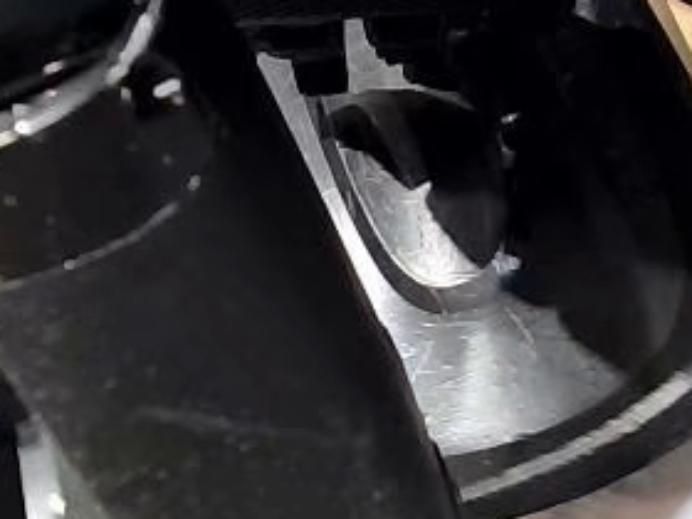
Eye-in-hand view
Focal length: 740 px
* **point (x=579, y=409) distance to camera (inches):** 4.5
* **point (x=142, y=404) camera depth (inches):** 2.4
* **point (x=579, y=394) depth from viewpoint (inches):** 4.5
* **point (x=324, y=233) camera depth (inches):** 2.6
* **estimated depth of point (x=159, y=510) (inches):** 2.6
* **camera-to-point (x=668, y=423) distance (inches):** 4.4
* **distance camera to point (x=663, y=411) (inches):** 4.4
